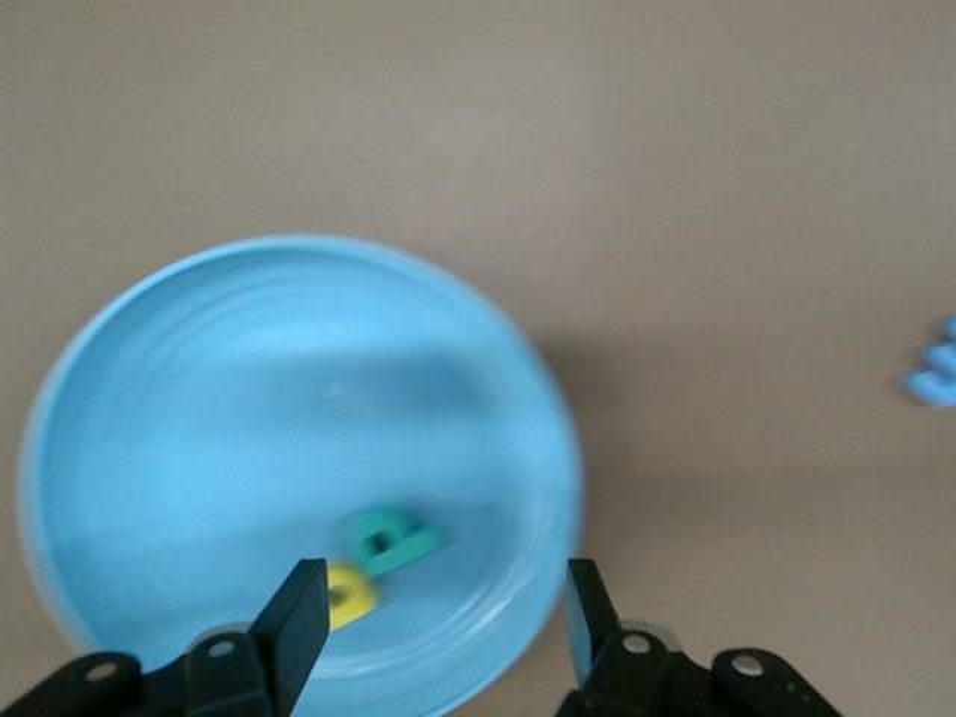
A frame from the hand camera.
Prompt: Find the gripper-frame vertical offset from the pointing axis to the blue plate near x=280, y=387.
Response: 4.8 centimeters up

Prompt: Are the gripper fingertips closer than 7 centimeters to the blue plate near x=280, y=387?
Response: no

